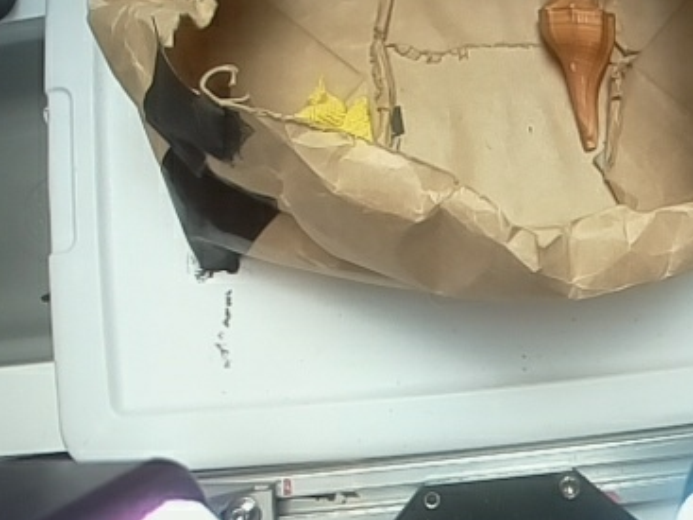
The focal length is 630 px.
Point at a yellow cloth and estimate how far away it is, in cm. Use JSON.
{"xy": [354, 116], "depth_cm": 29.2}
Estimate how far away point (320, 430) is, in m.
0.284
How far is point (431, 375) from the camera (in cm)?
28.5
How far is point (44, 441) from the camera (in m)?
0.287
